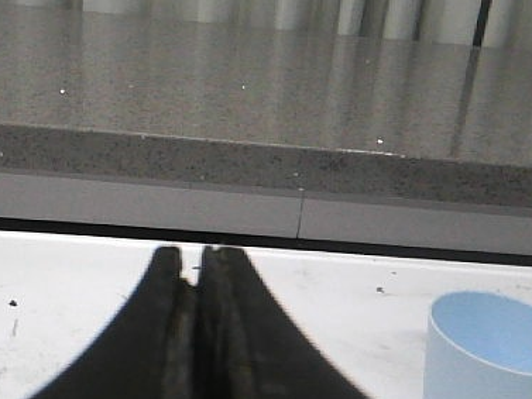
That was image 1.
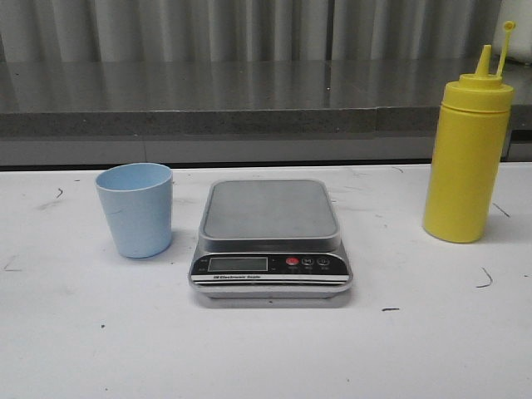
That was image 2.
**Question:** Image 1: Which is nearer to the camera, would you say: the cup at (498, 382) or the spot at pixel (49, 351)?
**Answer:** the cup at (498, 382)

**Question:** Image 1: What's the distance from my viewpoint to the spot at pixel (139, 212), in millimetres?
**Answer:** Maybe 597 mm.

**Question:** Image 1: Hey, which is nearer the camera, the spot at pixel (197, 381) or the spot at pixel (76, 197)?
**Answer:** Pretty sure it's the spot at pixel (197, 381).

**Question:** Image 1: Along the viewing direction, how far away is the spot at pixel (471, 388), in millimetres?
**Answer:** Depth: 359 mm.

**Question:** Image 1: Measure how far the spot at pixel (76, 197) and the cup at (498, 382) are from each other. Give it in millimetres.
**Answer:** Around 368 mm, point to point.

